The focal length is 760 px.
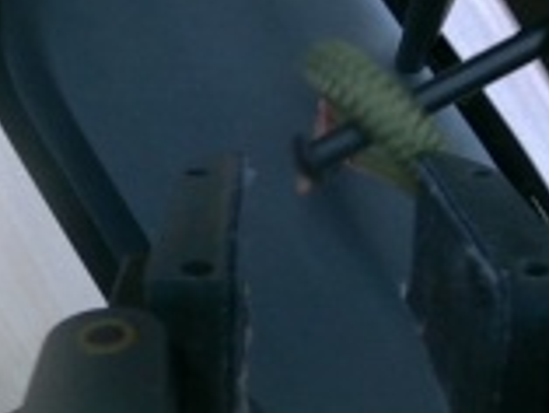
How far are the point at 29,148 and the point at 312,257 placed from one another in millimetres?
125

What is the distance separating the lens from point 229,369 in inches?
3.05

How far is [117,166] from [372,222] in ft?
0.34

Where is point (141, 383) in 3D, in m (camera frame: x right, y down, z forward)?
(-0.011, 0.015, 0.065)

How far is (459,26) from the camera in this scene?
29.7 centimetres

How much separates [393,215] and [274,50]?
8.0 centimetres

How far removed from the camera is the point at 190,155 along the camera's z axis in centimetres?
30.6

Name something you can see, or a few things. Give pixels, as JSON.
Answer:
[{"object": "peg", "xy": [435, 89]}]

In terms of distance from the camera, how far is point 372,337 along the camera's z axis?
0.978 ft

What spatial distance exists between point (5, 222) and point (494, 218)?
0.874 ft

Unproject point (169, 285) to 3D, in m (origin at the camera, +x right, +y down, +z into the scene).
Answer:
(-0.010, 0.008, 0.075)

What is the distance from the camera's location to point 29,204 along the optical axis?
313 millimetres

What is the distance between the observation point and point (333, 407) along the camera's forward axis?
0.30 m

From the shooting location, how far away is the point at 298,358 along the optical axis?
30.1 cm

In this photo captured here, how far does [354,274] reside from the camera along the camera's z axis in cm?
29.9
